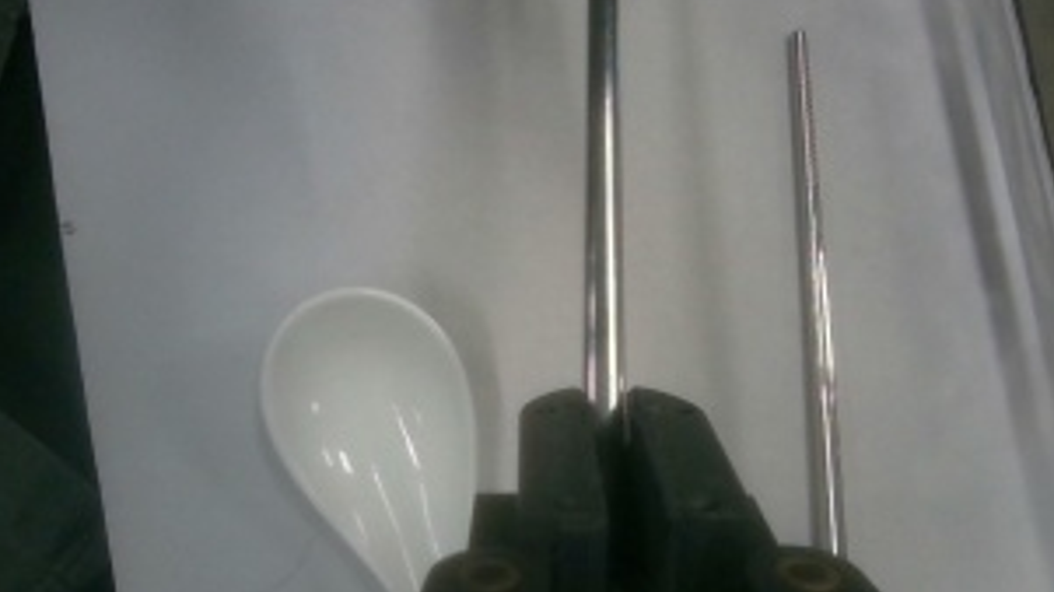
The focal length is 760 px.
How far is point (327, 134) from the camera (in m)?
0.178
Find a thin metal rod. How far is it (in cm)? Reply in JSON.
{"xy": [821, 369], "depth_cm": 18.9}
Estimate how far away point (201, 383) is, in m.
0.171
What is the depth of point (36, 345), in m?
0.220
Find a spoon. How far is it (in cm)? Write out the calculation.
Position in the image: (365, 397)
Edge pixels: (308, 499), (465, 370)
Apparent span = √((465 − 308)² + (499 − 370)²) = 203 px
Physical span ≈ 4.3 cm
Distance = focal length × physical span / apparent span = 760 × 4.3 / 203 = 16.1 cm
